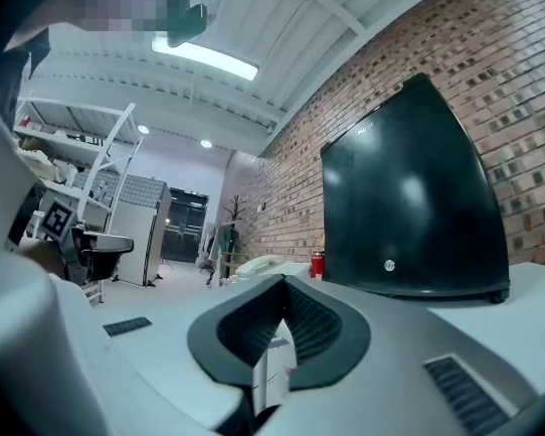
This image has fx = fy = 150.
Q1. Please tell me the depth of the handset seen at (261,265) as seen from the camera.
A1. 0.49 m.

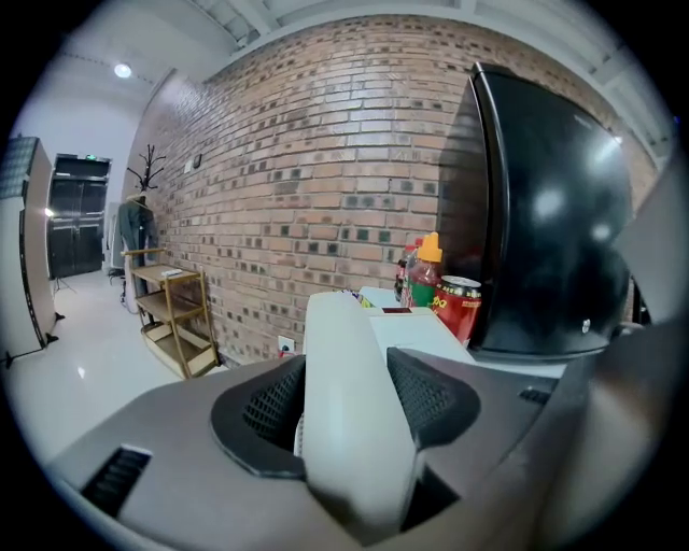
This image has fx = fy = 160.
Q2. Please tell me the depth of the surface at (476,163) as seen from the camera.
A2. 0.19 m.

